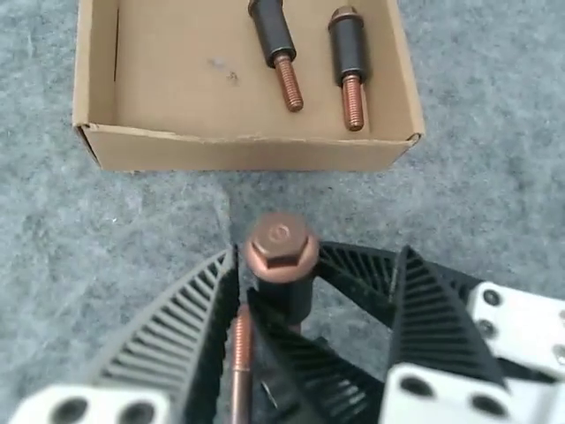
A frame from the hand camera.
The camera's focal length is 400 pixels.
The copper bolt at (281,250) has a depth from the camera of 10.3 cm.
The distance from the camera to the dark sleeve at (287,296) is 10.8 cm.
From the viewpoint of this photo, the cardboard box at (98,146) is 17.2 cm away.
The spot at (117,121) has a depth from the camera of 20.5 cm.
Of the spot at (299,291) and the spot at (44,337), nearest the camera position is the spot at (299,291).
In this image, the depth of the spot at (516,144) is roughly 23.9 cm.
